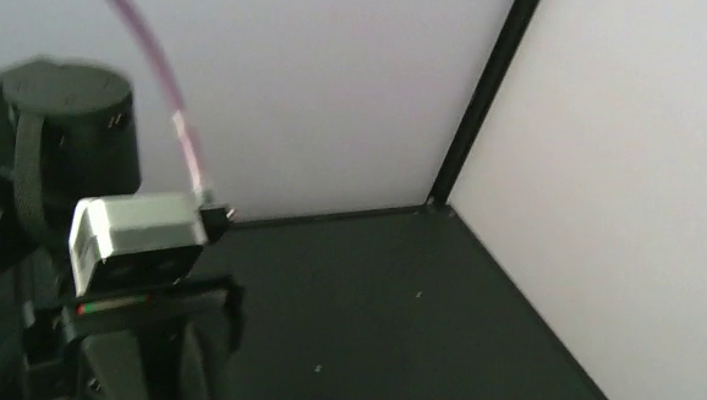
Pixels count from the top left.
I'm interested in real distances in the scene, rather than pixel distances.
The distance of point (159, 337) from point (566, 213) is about 28.7 inches.
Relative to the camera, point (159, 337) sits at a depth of 9.5 inches.
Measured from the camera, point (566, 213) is 32.6 inches away.
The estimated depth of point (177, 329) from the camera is 9.7 inches.
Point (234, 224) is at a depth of 33.8 inches.
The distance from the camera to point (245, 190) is 35.6 inches.
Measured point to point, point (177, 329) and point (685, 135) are 26.2 inches apart.
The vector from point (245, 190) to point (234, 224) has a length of 2.9 inches.
